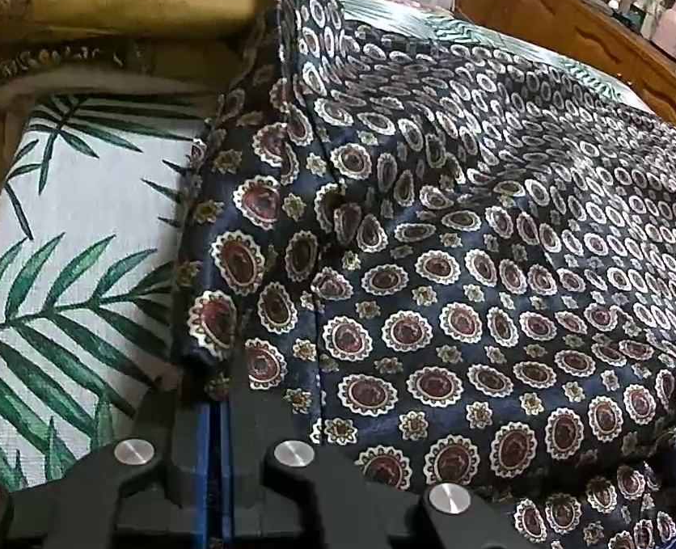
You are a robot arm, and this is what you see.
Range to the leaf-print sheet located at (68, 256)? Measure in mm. 130
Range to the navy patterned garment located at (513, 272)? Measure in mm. 188
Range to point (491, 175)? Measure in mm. 222
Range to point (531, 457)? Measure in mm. 135
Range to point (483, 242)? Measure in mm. 187
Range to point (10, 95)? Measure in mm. 162
